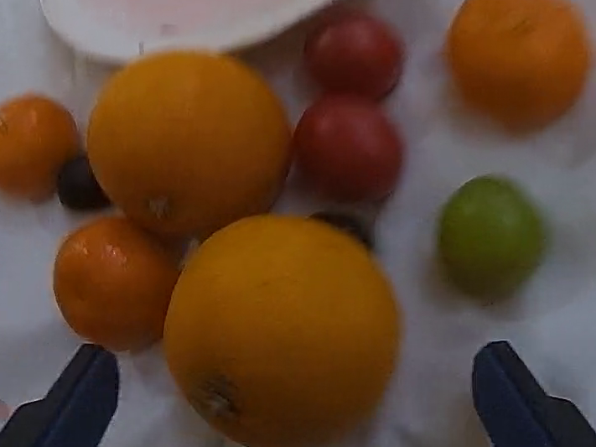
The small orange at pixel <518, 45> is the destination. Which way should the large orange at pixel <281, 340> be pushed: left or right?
Right
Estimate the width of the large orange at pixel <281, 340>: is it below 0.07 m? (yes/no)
Yes
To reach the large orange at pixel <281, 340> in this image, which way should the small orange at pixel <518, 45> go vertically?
Down
